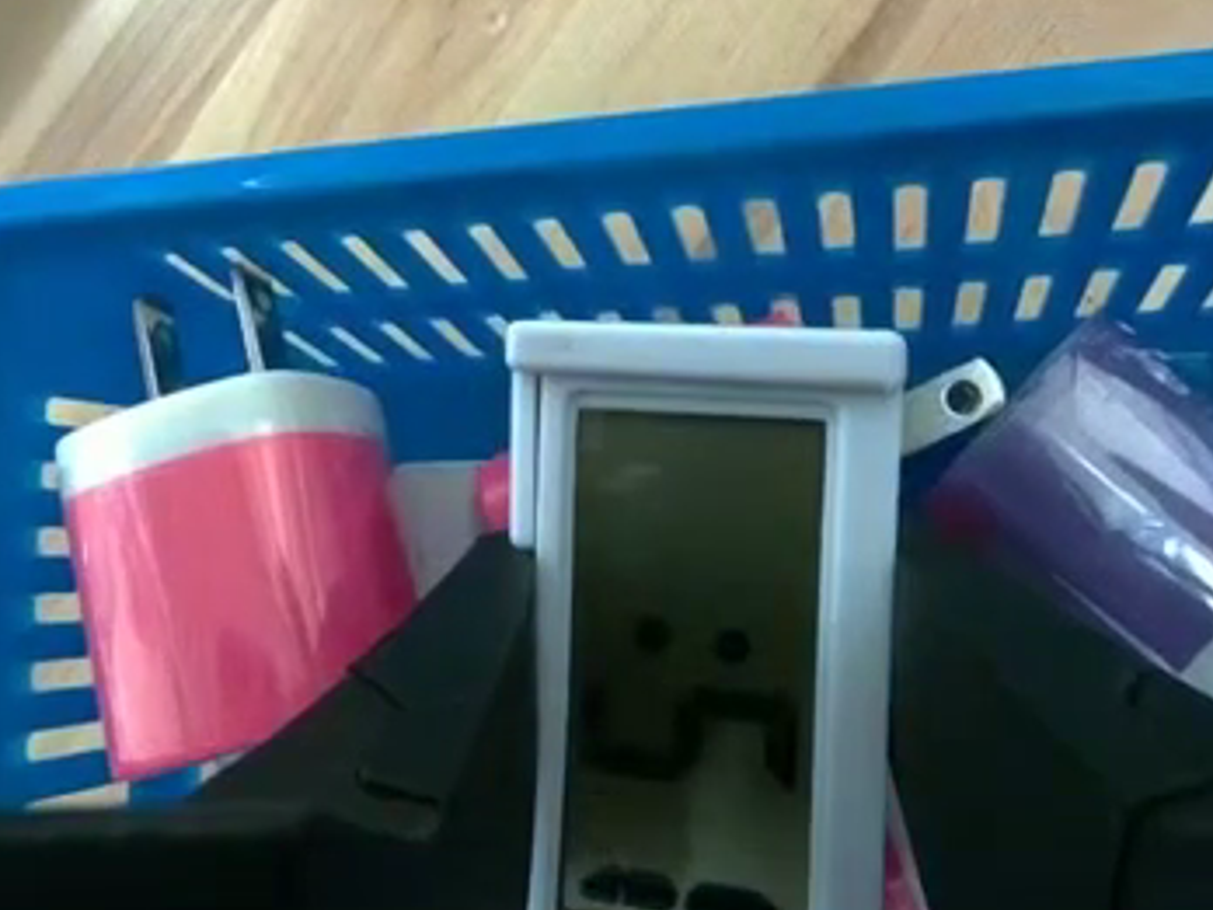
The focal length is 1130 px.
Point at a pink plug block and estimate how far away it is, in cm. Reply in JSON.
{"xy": [231, 573], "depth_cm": 10.6}
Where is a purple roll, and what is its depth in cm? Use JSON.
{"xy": [1162, 510], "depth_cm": 11.1}
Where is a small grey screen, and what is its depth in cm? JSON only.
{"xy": [695, 622], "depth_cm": 9.2}
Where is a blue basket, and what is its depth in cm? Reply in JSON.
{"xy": [817, 193], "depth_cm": 10.2}
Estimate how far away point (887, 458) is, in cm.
9.0
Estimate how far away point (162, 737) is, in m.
0.104
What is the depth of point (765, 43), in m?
0.157
